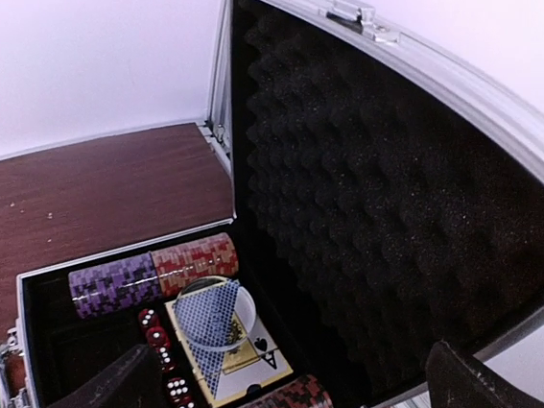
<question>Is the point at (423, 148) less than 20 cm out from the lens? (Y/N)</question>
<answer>Y</answer>
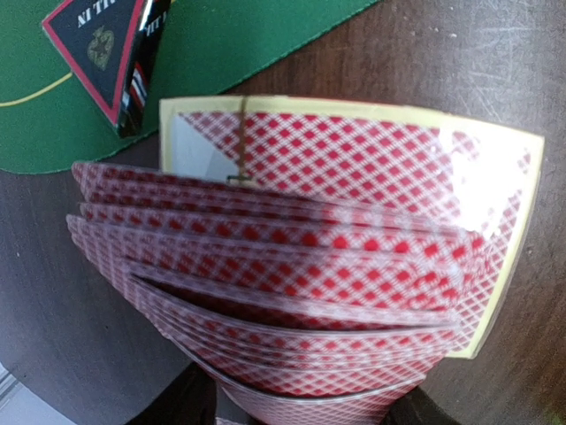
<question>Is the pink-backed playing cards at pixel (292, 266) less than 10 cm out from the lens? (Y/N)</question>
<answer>Y</answer>
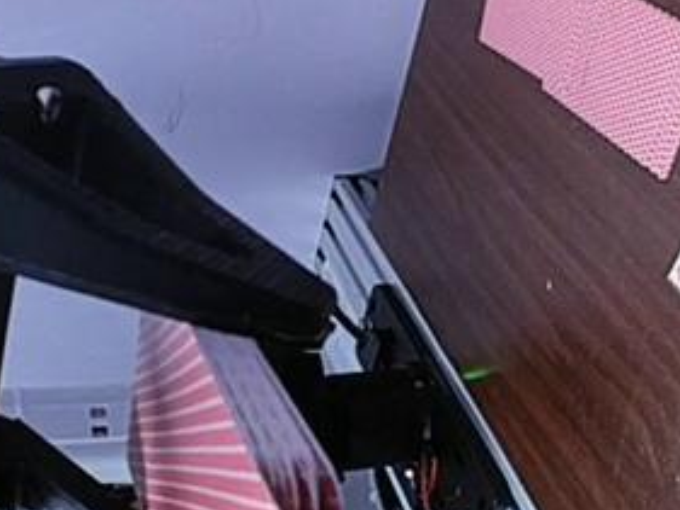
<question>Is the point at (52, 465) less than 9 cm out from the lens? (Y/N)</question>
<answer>N</answer>
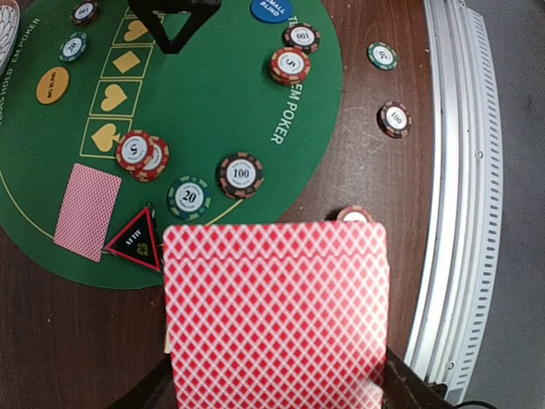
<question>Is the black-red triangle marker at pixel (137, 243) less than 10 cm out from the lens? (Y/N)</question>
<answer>N</answer>
